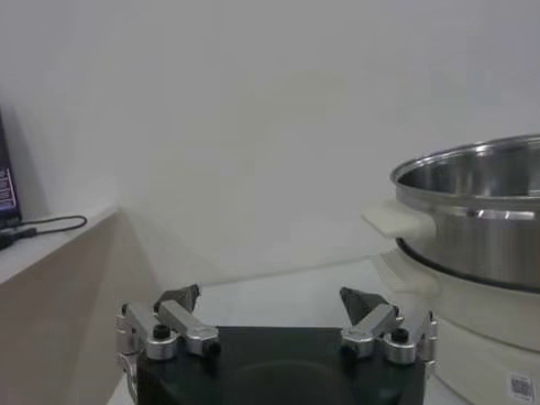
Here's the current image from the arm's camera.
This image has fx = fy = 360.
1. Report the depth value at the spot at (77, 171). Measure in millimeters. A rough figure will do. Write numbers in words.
Seven hundred fifteen millimetres
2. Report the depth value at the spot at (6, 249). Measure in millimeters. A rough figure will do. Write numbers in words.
Five hundred twelve millimetres
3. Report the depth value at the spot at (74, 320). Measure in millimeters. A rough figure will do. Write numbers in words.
Seven hundred eighty-four millimetres
